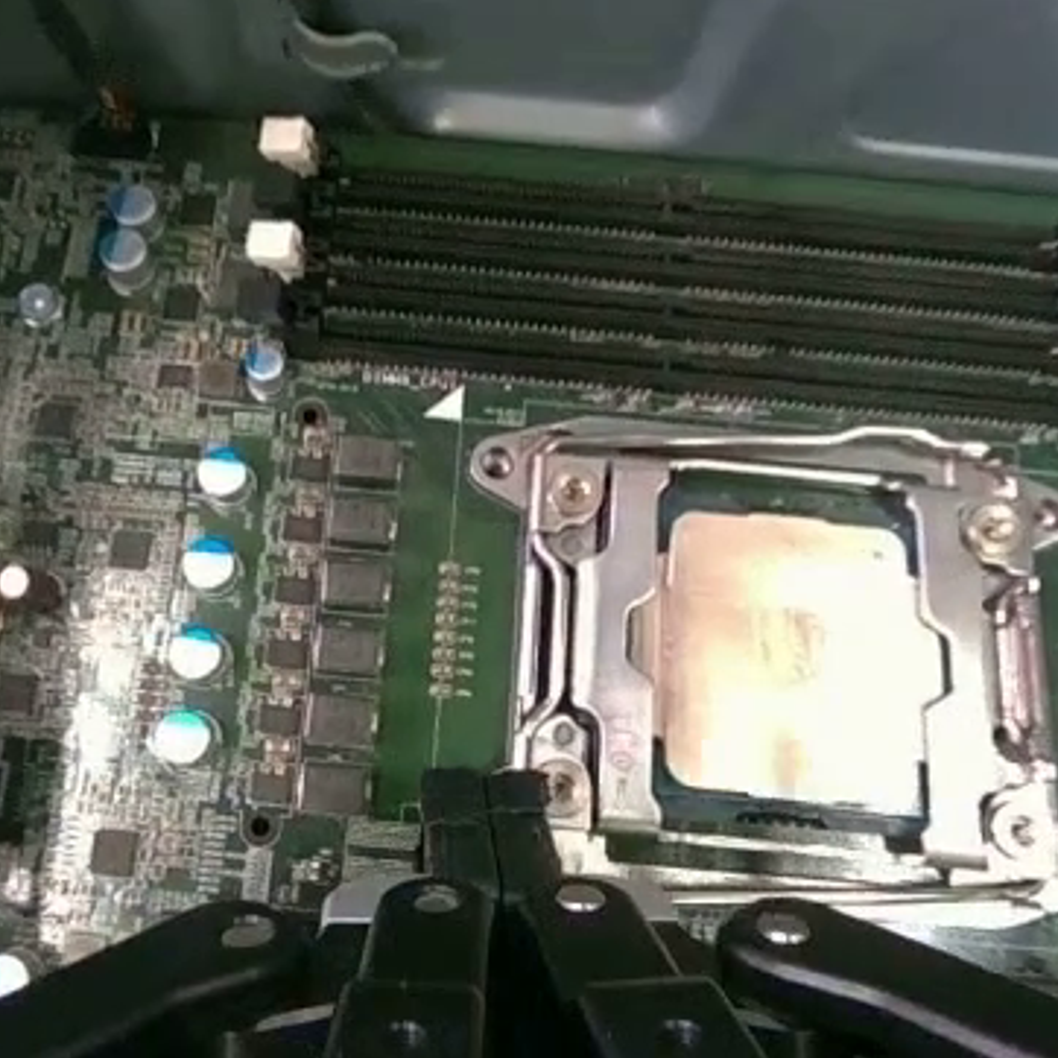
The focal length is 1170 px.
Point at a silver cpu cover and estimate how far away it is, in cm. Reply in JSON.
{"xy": [813, 679], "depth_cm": 17.8}
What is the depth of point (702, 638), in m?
0.180
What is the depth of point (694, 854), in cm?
17.4
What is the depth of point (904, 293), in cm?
20.6
